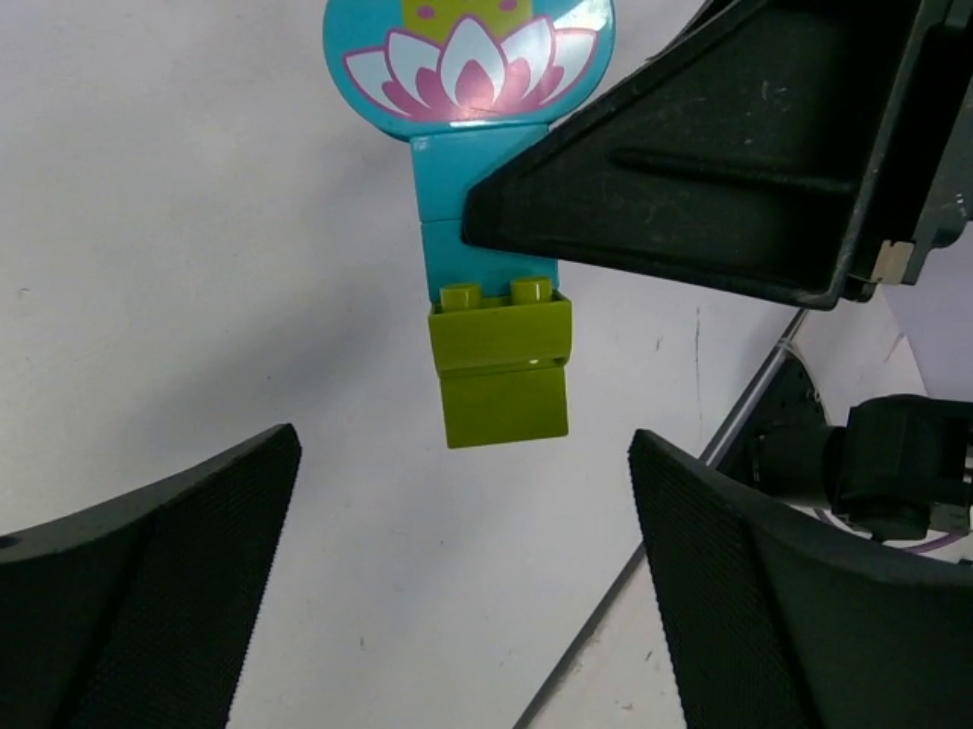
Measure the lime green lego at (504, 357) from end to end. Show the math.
Physical size ≈ 3.6 cm
Edges: (498, 298), (514, 440)
Size in the image = √((514 − 498)² + (440 − 298)²) = 143 px
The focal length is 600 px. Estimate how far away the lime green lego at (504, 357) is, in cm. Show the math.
Depth = focal length × physical size / size in the image = 600 × 3.6 / 143 = 15.1 cm
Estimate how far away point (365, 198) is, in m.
0.308
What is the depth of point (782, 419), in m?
0.493
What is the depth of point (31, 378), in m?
0.224
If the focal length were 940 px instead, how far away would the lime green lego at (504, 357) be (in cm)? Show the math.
Depth = focal length × physical size / size in the image = 940 × 3.6 / 143 = 23.7 cm
